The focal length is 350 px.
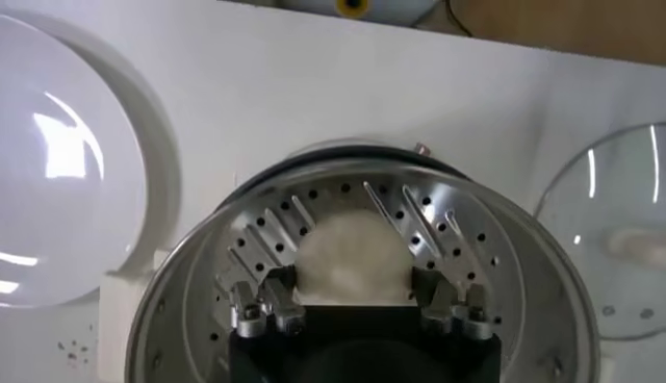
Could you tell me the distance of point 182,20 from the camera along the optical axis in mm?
364

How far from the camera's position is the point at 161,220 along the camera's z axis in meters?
0.410

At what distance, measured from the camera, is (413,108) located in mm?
398

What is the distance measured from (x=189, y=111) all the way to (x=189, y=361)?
0.839 ft

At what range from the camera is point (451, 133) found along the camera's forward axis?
40.5 centimetres

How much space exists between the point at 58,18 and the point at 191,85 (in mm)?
146

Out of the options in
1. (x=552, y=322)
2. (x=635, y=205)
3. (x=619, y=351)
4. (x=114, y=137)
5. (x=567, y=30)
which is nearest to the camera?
(x=552, y=322)

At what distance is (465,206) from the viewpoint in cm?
26.4

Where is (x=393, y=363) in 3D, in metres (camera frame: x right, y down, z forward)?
(0.021, 0.062, 0.126)

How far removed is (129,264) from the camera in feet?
1.376

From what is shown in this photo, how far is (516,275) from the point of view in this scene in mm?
279

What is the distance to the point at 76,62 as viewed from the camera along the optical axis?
34.5 cm

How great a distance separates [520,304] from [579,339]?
0.063 m

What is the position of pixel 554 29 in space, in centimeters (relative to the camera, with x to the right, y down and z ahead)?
(67.8, -51.7, 106.6)

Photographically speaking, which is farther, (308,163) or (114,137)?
(114,137)

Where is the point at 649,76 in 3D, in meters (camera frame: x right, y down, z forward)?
(0.367, -0.139, 0.402)

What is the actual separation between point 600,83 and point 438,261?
12.58 inches

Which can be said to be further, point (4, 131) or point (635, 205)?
point (635, 205)

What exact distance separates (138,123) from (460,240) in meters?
0.358

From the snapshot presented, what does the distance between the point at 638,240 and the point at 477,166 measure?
199 millimetres

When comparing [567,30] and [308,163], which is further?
[567,30]

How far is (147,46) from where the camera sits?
0.367 metres

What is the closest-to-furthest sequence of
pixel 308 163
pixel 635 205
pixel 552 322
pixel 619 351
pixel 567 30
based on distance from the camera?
pixel 308 163, pixel 552 322, pixel 635 205, pixel 619 351, pixel 567 30
